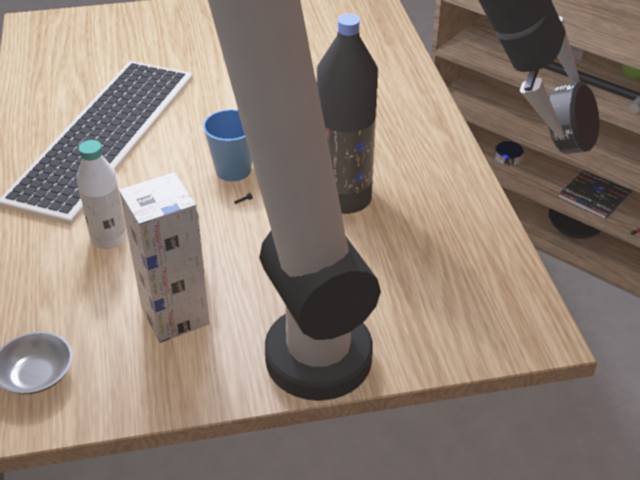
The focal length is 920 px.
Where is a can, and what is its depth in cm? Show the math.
Location: (575, 117)
Edges: (569, 84), (576, 152)
Span in the image = sqrt((576 - 569)^2 + (152 - 84)^2) = 68 px
Actual span ≈ 8.2 cm
Depth = focal length * actual span / span in the image = 920 * 8.2 / 68 = 110.9 cm
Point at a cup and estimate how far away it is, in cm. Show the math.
Location: (228, 151)
Edges: (218, 111), (237, 180)
Span in the image = sqrt((237 - 218)^2 + (180 - 111)^2) = 72 px
Actual span ≈ 11.5 cm
Depth = focal length * actual span / span in the image = 920 * 11.5 / 72 = 146.9 cm
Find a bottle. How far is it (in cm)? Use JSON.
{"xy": [100, 198], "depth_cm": 130.0}
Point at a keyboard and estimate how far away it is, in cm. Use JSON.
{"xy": [104, 123], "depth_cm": 157.5}
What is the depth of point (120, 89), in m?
1.648
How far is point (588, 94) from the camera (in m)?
1.122
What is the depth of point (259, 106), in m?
0.867
